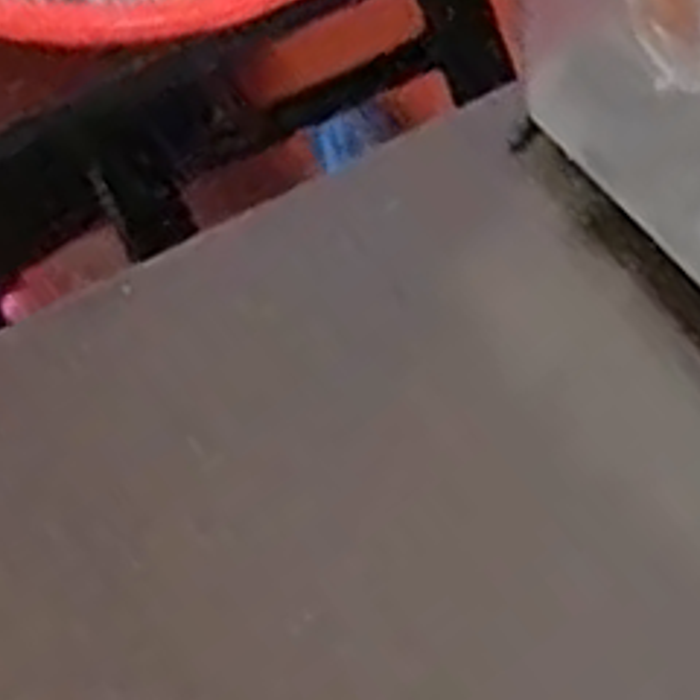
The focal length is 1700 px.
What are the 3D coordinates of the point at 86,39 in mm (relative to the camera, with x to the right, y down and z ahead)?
(-74, -87, 476)

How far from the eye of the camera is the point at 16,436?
0.456 m

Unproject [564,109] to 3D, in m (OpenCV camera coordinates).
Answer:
(0.060, -0.068, 0.472)

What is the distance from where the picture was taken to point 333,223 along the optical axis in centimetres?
46.9

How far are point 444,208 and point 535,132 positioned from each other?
0.112 feet

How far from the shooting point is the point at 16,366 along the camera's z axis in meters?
0.444

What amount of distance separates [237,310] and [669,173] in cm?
12.2

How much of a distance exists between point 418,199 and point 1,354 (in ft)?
0.396

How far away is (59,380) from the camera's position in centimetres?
45.0

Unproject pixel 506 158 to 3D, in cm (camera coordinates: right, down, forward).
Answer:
(4.4, -5.4, 47.5)

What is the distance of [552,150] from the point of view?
1.570 feet

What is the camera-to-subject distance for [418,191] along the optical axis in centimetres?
47.2

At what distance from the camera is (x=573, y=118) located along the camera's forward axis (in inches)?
18.48

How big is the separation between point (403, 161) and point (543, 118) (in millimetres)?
41

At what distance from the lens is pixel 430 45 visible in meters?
0.706

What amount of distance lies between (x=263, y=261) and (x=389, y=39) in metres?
0.251

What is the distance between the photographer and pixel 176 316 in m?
0.460
